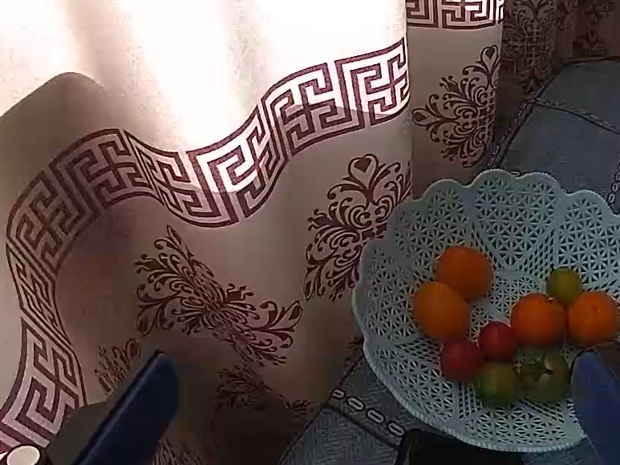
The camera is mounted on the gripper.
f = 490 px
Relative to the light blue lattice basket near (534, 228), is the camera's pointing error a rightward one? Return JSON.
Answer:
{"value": "no"}
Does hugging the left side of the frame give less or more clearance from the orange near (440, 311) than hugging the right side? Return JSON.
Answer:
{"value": "more"}
